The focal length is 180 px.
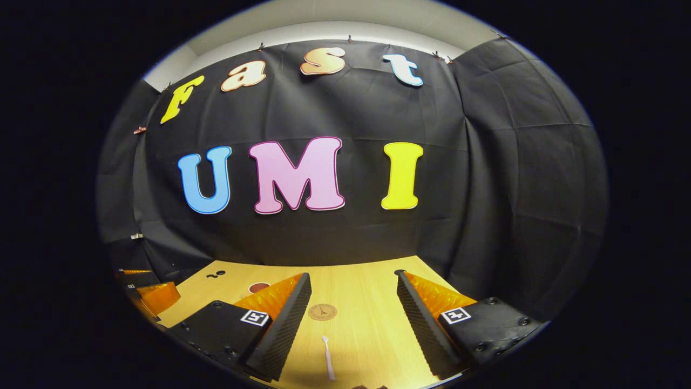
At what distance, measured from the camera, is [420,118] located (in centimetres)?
68.1

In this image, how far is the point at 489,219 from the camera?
610 mm

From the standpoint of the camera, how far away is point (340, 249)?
2.448ft

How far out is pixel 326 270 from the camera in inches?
28.10

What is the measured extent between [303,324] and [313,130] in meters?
0.763

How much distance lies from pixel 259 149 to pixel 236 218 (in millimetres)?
349

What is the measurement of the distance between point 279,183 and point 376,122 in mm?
488

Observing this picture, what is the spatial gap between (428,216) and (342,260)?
470mm

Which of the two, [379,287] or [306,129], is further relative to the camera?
[306,129]

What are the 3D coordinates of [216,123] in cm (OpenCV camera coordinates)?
(-57.8, -38.1, 52.9)

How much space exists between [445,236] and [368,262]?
0.419 metres

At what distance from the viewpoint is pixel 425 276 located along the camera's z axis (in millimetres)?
579

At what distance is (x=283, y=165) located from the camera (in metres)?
0.626

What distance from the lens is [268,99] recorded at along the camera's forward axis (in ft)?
1.861

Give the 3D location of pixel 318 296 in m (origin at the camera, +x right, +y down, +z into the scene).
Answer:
(-0.101, 0.388, 0.516)

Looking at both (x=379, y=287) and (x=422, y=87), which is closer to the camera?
(x=379, y=287)

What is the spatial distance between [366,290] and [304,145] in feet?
2.162

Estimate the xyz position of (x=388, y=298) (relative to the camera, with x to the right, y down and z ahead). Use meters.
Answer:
(0.141, 0.375, 0.482)

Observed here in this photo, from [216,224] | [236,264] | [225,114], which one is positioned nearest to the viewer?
[225,114]

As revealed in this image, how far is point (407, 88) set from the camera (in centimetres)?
65.0

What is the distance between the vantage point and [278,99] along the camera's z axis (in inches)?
22.62

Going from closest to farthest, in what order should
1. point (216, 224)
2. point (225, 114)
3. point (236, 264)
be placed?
point (225, 114) < point (216, 224) < point (236, 264)
